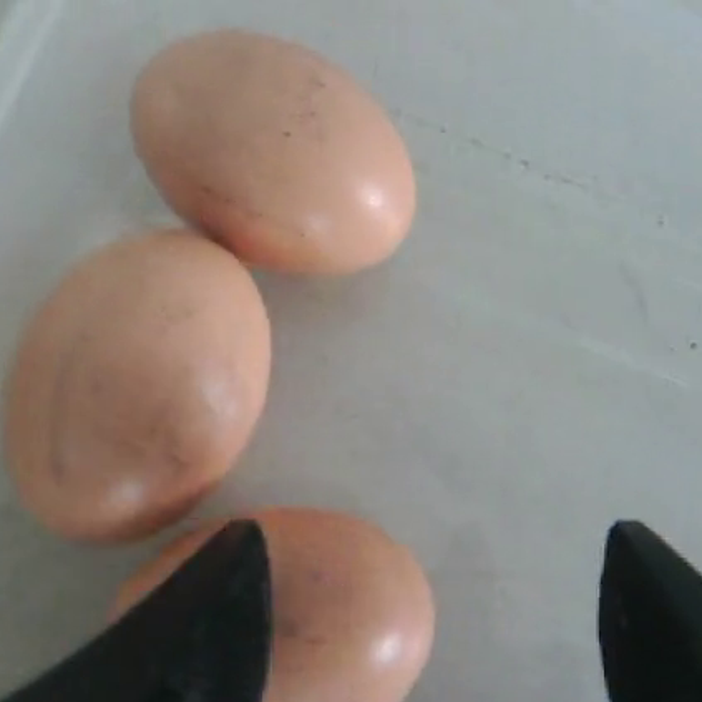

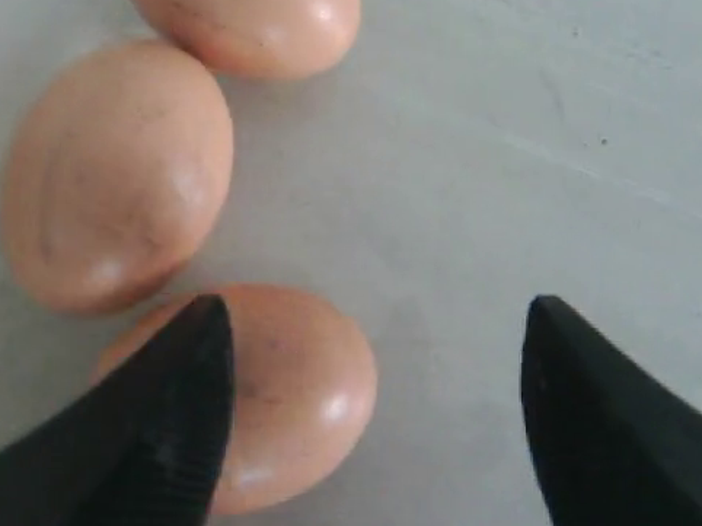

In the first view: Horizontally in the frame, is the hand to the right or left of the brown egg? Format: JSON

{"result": "right"}

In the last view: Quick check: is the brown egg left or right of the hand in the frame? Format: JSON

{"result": "left"}

